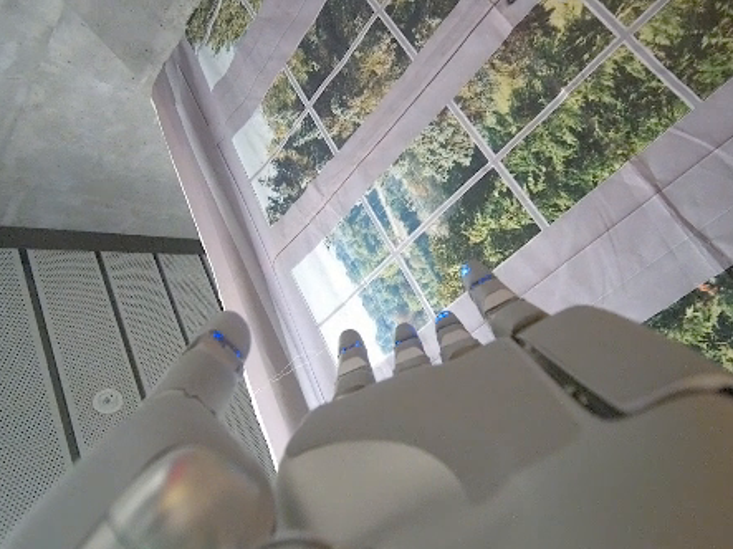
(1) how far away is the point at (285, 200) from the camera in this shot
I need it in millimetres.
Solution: 738 mm.
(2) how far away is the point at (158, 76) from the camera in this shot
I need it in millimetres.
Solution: 1039 mm.
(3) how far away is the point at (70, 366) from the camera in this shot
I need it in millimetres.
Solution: 1163 mm.
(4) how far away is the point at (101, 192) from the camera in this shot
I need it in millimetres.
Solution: 1321 mm.
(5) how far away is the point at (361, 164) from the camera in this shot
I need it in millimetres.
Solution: 640 mm.
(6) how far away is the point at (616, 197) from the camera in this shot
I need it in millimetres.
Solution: 424 mm.
